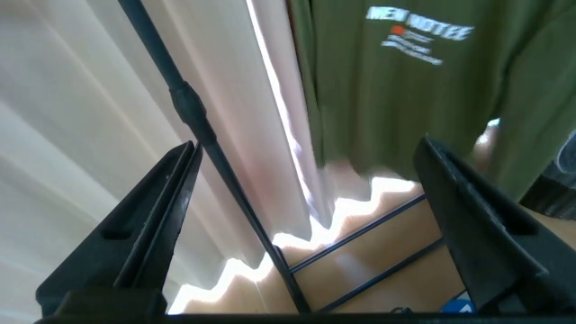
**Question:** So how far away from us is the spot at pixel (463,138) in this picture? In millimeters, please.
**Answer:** roughly 525 millimeters

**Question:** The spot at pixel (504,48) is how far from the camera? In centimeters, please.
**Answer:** roughly 37.5 centimeters

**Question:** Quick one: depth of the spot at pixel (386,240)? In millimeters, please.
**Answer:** roughly 969 millimeters

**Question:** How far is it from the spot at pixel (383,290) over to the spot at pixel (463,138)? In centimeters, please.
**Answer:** roughly 55.8 centimeters

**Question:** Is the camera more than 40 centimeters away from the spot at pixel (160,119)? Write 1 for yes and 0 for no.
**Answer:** 1

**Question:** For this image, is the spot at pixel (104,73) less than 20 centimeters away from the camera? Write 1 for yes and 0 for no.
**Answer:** 0

